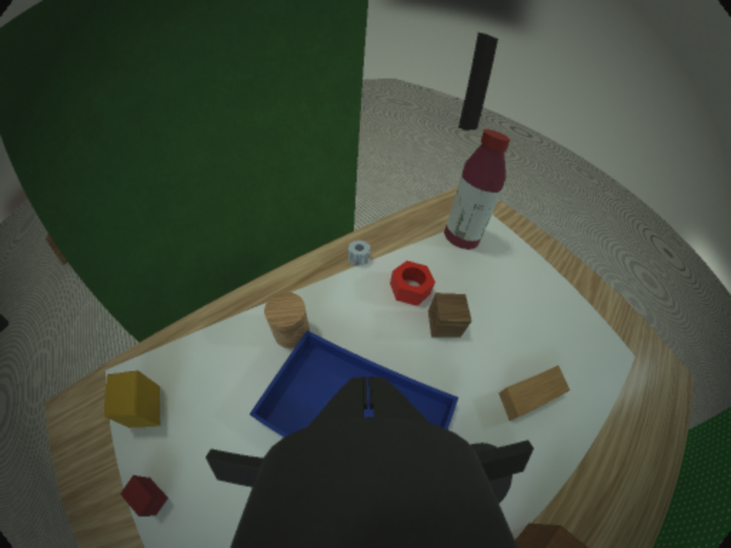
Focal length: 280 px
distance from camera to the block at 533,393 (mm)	196
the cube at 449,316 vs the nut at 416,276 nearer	cube
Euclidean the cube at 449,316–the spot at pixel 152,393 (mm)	268
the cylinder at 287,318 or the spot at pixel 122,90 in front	cylinder at 287,318
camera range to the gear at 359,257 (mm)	292
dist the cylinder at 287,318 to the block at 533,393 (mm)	218
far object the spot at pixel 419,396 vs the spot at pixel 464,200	spot at pixel 464,200
